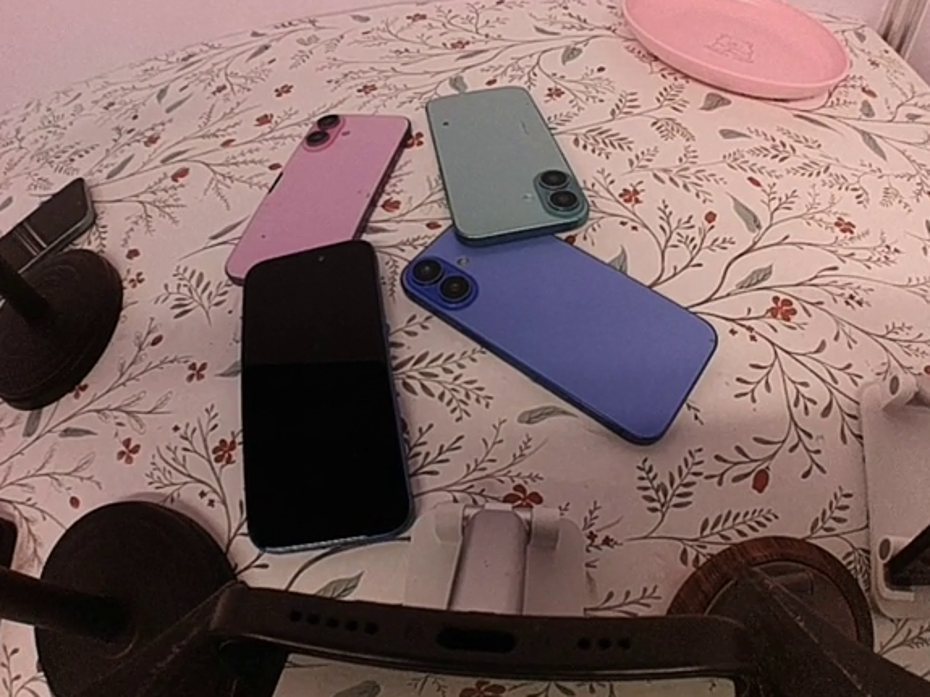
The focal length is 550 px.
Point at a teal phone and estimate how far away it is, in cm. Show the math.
Pixel: (511, 186)
Edge pixels: (441, 178), (560, 151)
Apparent size = √((560 − 441)² + (178 − 151)²) = 122 px
Real size ≈ 7.0 cm
Depth = focal length × real size ÷ apparent size = 550 × 7.0 ÷ 122 = 31.6 cm
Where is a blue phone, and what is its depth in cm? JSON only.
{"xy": [602, 340], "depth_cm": 24.3}
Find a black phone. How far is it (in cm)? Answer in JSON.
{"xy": [325, 453], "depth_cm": 21.7}
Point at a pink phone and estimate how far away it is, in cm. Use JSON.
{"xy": [321, 198], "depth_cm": 30.2}
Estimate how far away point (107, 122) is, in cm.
40.2
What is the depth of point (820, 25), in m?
0.38
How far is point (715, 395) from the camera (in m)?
0.23
